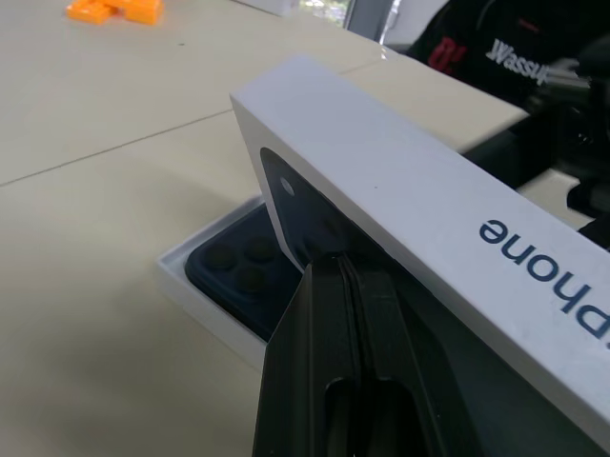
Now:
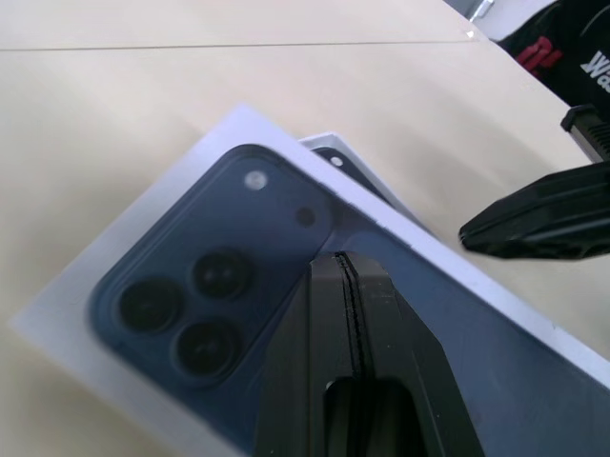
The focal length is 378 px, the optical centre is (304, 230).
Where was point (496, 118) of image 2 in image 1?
[421, 124]
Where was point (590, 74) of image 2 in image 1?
[496, 61]
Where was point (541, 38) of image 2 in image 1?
[444, 38]
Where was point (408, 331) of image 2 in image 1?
on the gripper
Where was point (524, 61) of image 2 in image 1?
[436, 61]
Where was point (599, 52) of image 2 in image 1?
[497, 40]
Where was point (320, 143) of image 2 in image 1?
hidden
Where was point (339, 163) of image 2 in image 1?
hidden
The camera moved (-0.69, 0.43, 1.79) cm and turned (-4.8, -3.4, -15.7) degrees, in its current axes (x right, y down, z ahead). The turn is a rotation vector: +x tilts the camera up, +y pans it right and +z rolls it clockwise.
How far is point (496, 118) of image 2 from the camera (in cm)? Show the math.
In image 1: (421, 124)
Lens distortion: small
Corrected for the turn = (421, 124) rotated by (4.8, 3.4, 15.7) degrees = (479, 127)
Parallax in x = 479 - 496 = -17 px
Pixels from centre = 479 - 304 = 175 px
Depth = (focal length × move right - pixels from centre × move ahead) / parallax = (378 × (-0.69) - 175 × 1.79) / (-17) = (-260.82 - 313.25) / (-17) = -574.07 / (-17) = 33.8 cm
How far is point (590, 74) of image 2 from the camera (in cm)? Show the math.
In image 1: (496, 61)
Lens distortion: small
Corrected for the turn = (496, 61) rotated by (4.8, 3.4, 15.7) degrees = (579, 82)
Parallax in x = 579 - 590 = -11 px
Pixels from centre = 579 - 304 = 275 px
Depth = (focal length × move right - pixels from centre × move ahead) / parallax = (378 × (-0.69) - 275 × 1.79) / (-11) = (-260.82 - 492.25) / (-11) = -753.07 / (-11) = 68.5 cm
